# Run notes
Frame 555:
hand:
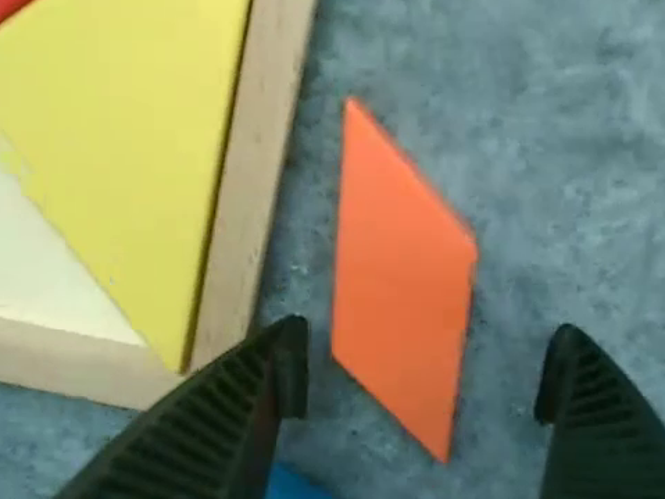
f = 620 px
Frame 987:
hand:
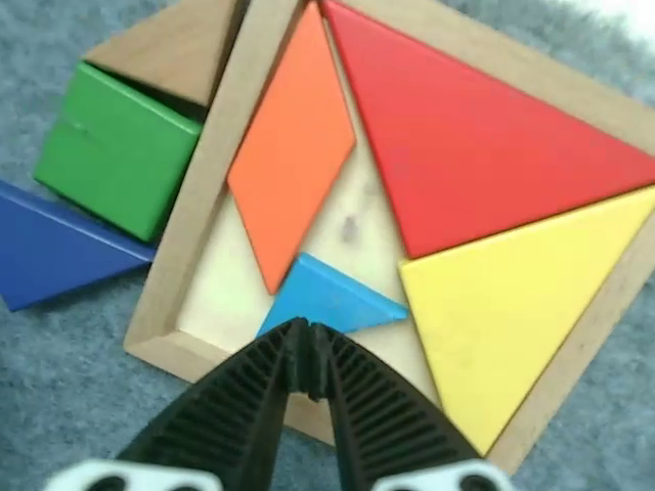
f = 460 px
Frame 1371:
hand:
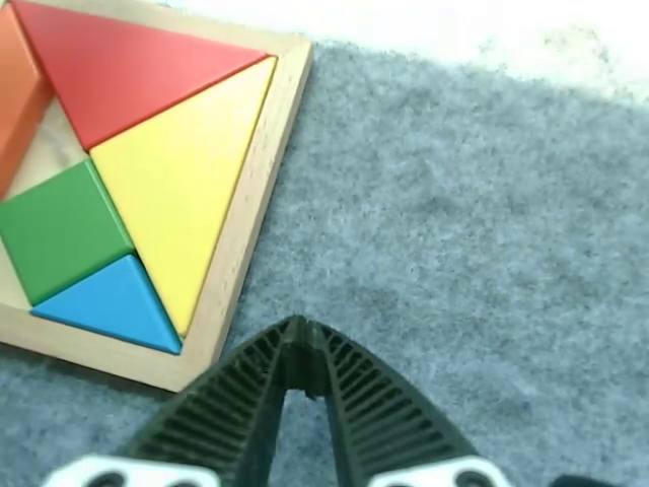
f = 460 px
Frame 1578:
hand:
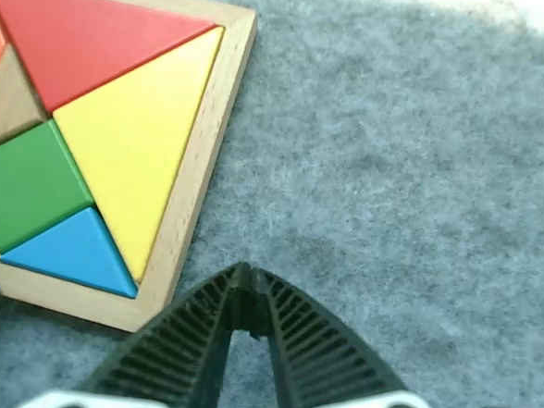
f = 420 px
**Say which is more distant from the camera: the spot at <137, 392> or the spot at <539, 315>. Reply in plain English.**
Of the spot at <137, 392> and the spot at <539, 315>, the camera is farther from the spot at <539, 315>.

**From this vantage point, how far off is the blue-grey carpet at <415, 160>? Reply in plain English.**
The photo places the blue-grey carpet at <415, 160> at a depth of 145 mm.

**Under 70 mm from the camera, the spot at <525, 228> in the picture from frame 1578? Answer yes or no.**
No.

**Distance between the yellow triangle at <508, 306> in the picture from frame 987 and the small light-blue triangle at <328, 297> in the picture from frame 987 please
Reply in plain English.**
The direct distance between the yellow triangle at <508, 306> in the picture from frame 987 and the small light-blue triangle at <328, 297> in the picture from frame 987 works out to 47 mm.

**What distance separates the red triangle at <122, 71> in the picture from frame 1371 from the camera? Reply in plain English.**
The photo places the red triangle at <122, 71> in the picture from frame 1371 at a depth of 147 mm.

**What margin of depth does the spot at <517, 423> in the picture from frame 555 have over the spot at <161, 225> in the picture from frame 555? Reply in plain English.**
Depth-wise, the spot at <517, 423> in the picture from frame 555 exceeds the spot at <161, 225> in the picture from frame 555 by 22 mm.

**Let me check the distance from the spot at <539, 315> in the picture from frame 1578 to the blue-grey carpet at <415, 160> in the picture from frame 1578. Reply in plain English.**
A straight line from the spot at <539, 315> in the picture from frame 1578 to the blue-grey carpet at <415, 160> in the picture from frame 1578 would be 64 mm long.

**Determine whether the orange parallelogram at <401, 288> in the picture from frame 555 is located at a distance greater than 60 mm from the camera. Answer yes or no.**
Yes.

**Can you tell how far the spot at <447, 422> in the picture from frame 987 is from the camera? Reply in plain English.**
The depth of the spot at <447, 422> in the picture from frame 987 is 88 mm.

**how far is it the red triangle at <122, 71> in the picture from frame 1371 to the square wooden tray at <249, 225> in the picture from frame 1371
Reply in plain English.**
In the real scene, the red triangle at <122, 71> in the picture from frame 1371 and the square wooden tray at <249, 225> in the picture from frame 1371 are separated by 66 mm, point to point.

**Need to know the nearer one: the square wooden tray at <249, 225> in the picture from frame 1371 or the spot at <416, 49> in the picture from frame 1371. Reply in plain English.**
Between the square wooden tray at <249, 225> in the picture from frame 1371 and the spot at <416, 49> in the picture from frame 1371, the one that comes first in depth is the square wooden tray at <249, 225> in the picture from frame 1371.

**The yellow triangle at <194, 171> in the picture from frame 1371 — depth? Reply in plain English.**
From where the picture was taken, the yellow triangle at <194, 171> in the picture from frame 1371 is about 140 mm away.

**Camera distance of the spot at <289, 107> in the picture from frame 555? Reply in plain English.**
Measured from the camera, the spot at <289, 107> in the picture from frame 555 is 103 mm away.

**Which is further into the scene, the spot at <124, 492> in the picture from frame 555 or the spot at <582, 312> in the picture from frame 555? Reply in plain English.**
Ranking the spot at <124, 492> in the picture from frame 555 and the spot at <582, 312> in the picture from frame 555 by depth, the farther comes out as the spot at <582, 312> in the picture from frame 555.

